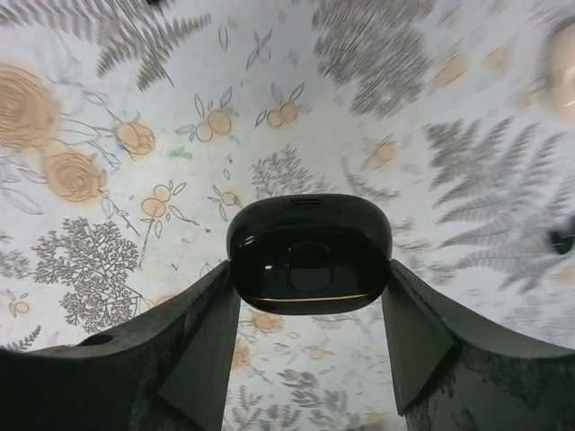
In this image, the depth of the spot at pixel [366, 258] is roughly 12.4 centimeters.
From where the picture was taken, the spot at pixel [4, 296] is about 23.4 centimeters away.
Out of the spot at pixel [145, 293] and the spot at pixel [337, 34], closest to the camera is the spot at pixel [337, 34].
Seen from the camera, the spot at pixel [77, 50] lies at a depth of 19.0 centimeters.
